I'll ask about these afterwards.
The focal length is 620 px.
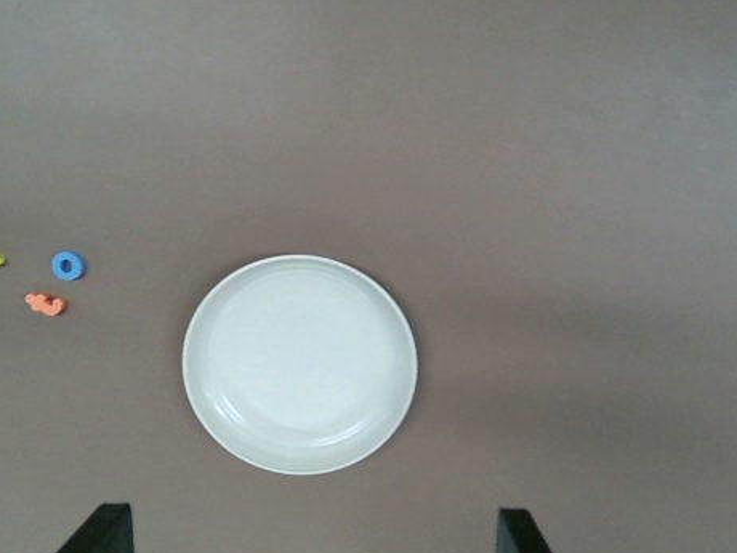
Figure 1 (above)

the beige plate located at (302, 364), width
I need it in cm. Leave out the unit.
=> 20.0
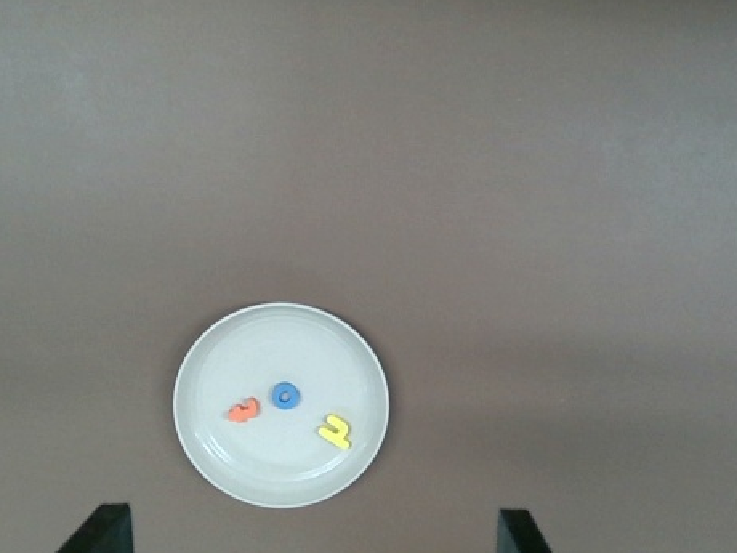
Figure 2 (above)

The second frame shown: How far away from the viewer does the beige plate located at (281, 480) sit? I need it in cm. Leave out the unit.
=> 60.0
